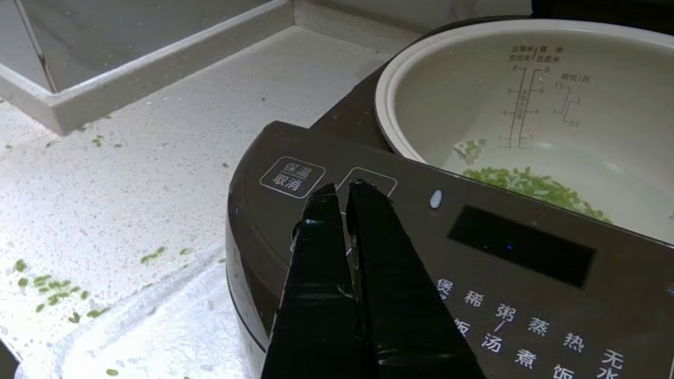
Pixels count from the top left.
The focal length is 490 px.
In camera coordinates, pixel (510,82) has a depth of 38 cm.
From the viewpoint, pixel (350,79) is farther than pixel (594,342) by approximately 53 cm.
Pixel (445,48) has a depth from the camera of 34 cm.
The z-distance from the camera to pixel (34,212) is 45 cm.
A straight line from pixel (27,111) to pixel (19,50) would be 8 cm long.
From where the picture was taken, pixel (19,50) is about 53 cm away.
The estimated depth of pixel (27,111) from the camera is 57 cm.
